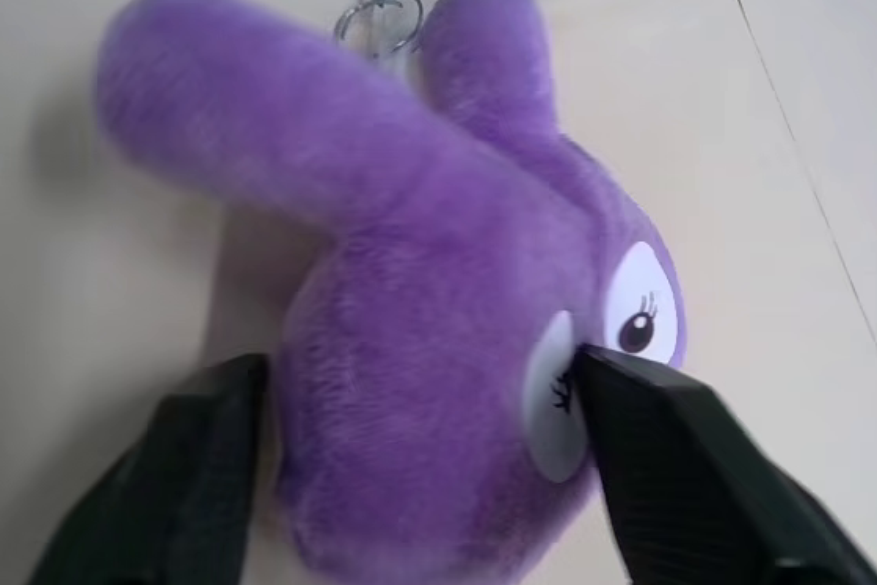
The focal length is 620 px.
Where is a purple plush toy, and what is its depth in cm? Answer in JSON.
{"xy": [399, 301], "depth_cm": 8.4}
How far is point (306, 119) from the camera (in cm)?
8.1
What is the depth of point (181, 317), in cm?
10.5
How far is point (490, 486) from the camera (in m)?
0.09
